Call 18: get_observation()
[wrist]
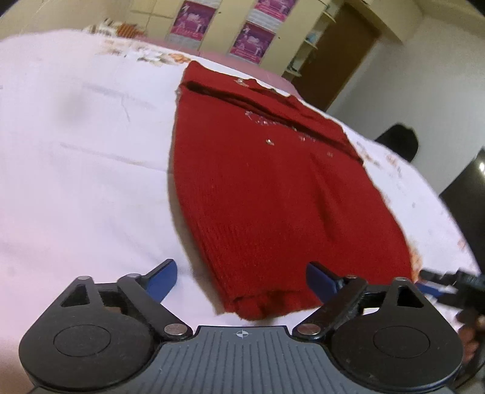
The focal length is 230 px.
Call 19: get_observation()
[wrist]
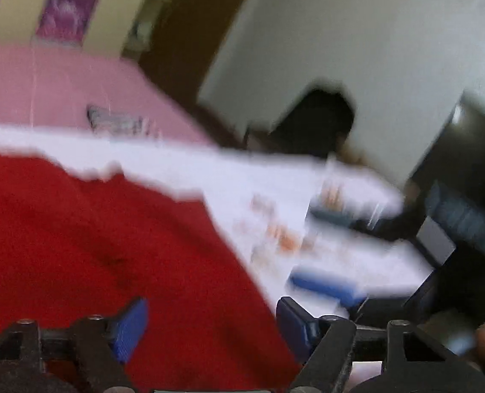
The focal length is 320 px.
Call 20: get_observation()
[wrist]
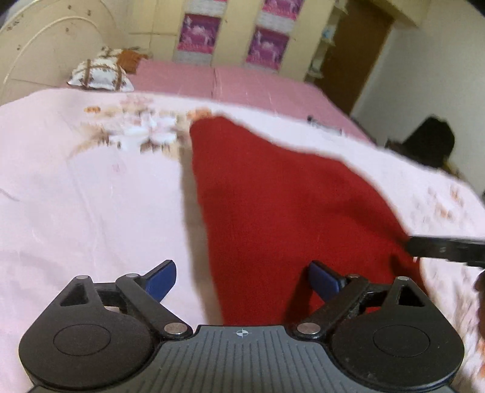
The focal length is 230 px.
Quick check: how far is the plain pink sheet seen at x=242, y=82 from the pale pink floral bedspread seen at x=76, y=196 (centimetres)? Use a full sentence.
Taking depth into account, the plain pink sheet seen at x=242, y=82 and the pale pink floral bedspread seen at x=76, y=196 are 146.0 centimeters apart.
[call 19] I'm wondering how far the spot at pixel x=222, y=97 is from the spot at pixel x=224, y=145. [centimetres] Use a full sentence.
The segment joining the spot at pixel x=224, y=145 and the spot at pixel x=222, y=97 has a length of 72.0 centimeters.
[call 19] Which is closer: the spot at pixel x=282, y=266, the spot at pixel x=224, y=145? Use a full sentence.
Of the spot at pixel x=224, y=145 and the spot at pixel x=282, y=266, the one nearer the lens is the spot at pixel x=282, y=266.
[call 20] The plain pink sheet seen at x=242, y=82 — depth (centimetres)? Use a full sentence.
The plain pink sheet seen at x=242, y=82 appears at a camera distance of 136.8 centimeters.
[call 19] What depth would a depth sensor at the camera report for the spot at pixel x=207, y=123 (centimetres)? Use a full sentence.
The camera sees the spot at pixel x=207, y=123 at a depth of 329.0 centimeters.
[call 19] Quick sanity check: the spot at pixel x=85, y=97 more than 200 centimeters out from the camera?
No.
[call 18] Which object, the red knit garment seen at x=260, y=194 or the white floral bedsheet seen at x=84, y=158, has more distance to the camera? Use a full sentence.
Between the red knit garment seen at x=260, y=194 and the white floral bedsheet seen at x=84, y=158, the object deeper in the scene is the red knit garment.
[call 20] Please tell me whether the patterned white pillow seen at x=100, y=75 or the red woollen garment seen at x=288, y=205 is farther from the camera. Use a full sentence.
Of the patterned white pillow seen at x=100, y=75 and the red woollen garment seen at x=288, y=205, the more remote from the camera is the patterned white pillow.
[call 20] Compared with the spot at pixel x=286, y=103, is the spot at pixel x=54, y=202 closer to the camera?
Yes.
